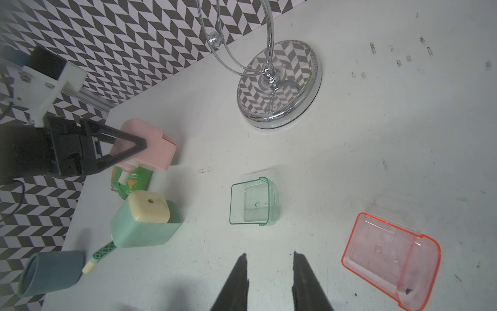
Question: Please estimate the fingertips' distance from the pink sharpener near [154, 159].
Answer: 29.3 cm

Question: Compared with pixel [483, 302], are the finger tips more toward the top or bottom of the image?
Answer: top

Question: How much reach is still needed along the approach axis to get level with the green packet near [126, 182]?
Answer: 22.7 cm

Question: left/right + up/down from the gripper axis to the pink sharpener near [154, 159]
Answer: 19.0 cm to the left, then 5.0 cm down

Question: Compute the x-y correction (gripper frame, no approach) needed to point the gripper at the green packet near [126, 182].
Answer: 26.6 cm to the left, then 10.3 cm down

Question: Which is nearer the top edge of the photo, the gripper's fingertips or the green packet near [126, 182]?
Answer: the green packet near [126, 182]

